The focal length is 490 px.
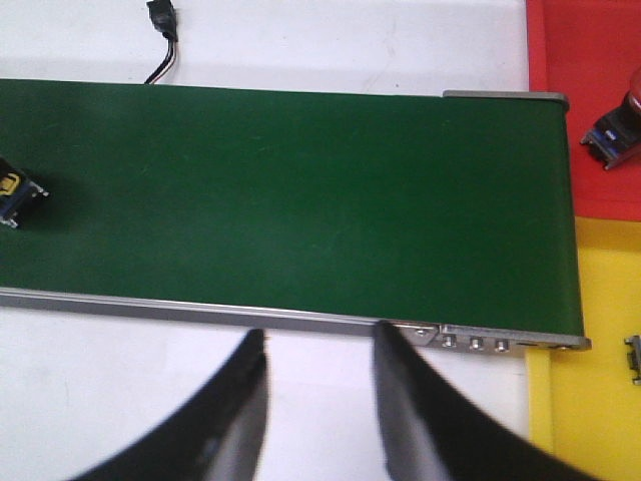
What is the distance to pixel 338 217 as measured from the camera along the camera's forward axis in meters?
0.30

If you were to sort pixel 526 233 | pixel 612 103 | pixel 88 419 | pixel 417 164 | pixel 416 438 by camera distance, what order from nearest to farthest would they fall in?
pixel 416 438 < pixel 526 233 < pixel 417 164 < pixel 88 419 < pixel 612 103

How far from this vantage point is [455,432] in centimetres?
7.1

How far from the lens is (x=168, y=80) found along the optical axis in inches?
16.91

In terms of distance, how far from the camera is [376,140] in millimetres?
320

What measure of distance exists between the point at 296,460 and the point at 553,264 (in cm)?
19.9

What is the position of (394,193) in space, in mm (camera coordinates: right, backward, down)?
(48, -306, -22)

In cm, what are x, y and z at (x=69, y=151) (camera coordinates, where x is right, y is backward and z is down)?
(-16.6, -33.3, -5.2)

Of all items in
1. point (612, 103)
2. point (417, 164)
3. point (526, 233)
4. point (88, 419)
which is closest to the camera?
point (526, 233)

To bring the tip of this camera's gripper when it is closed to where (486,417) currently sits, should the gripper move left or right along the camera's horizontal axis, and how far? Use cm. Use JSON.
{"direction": "right", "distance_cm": 2.2}

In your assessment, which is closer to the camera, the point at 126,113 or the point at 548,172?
the point at 548,172

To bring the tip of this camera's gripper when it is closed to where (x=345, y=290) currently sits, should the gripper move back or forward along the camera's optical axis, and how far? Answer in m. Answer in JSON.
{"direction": "forward", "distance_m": 0.170}

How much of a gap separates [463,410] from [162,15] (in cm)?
45.3

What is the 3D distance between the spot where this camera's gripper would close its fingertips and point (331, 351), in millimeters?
231

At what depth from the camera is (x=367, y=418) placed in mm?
325

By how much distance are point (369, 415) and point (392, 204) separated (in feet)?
0.46

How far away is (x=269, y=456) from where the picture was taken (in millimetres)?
321

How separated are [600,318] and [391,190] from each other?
169 mm

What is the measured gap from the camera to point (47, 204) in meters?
0.32

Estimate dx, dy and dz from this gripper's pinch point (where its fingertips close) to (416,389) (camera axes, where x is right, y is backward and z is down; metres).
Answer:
(0.014, 0.033, -0.005)

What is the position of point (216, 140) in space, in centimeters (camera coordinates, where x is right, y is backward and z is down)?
(-6.7, -32.8, -5.9)

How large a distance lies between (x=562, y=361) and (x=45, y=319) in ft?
1.19

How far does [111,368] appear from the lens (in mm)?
348

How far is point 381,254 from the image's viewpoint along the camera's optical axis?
293 millimetres

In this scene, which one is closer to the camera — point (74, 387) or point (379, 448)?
point (379, 448)

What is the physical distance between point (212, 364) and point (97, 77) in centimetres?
27.3

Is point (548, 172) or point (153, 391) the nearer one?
point (548, 172)
